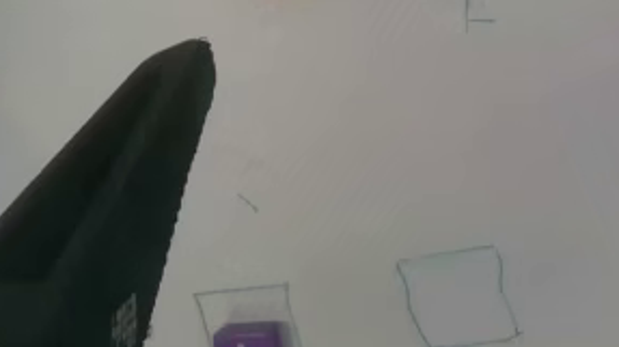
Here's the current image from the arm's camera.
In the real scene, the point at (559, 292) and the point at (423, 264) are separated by 2.6 inches, point to point.
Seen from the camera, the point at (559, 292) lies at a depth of 12.8 inches.
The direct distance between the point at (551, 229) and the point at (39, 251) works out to 10.5 inches.
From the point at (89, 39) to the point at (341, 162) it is 5.8 inches.
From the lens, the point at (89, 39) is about 14.9 inches away.
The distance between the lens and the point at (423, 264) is 13.5 inches.
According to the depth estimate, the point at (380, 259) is 13.8 inches from the camera.
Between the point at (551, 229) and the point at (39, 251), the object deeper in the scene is the point at (551, 229).
